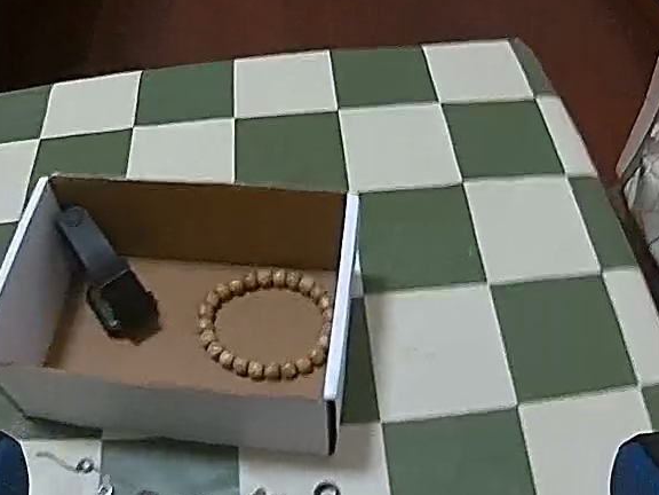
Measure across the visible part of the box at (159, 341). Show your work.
True size: about 13.3 cm
Endpoints: (150, 433), (176, 183)
Apparent size = sqrt((176 - 150)^2 + (433 - 183)^2) = 251 px
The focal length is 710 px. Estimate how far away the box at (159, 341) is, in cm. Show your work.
Distance = focal length * true size / apparent size = 710 * 13.3 / 251 = 37.6 cm
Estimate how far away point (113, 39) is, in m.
1.26
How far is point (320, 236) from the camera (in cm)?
38.9
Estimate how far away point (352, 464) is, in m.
0.34
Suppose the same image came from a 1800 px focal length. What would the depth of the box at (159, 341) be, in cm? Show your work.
Distance = focal length * true size / apparent size = 1800 * 13.3 / 251 = 95.4 cm
